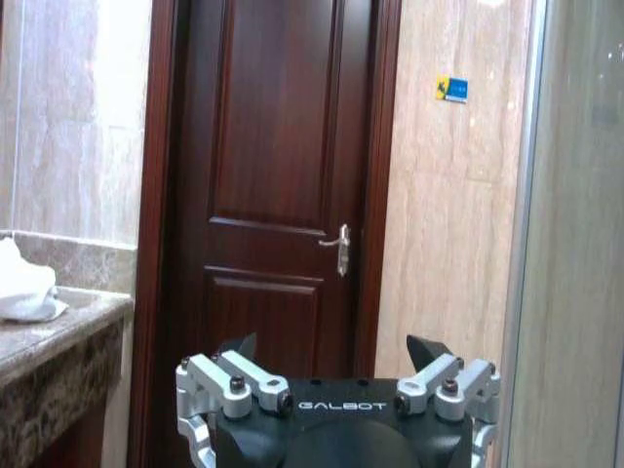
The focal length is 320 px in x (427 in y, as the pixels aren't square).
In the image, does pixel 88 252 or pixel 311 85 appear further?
pixel 311 85

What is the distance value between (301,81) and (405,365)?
84.7 centimetres

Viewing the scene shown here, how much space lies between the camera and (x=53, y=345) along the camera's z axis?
2.065 feet

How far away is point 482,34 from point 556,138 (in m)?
0.380

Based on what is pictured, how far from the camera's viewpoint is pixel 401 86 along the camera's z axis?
1101mm

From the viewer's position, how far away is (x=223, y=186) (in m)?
1.121

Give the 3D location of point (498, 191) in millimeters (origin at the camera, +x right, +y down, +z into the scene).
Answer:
(663, -123, 1152)

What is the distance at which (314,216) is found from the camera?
1163mm

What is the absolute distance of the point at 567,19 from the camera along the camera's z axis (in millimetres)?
1103

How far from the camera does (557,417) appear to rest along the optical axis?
95.2cm

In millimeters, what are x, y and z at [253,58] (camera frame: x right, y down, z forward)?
(-229, -479, 1131)

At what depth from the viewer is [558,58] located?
1.117 meters

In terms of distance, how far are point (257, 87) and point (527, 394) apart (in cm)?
122.7

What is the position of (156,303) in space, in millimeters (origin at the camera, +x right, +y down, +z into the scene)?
(-506, 159, 993)

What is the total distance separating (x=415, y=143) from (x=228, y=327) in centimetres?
82.2

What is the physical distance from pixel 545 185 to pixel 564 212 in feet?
0.399

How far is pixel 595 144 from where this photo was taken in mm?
946

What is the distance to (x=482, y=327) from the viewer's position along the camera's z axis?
115.3 cm

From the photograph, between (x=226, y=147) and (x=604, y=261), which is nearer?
(x=604, y=261)

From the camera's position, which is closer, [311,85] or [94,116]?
[94,116]

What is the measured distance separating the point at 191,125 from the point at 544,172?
1.264 metres
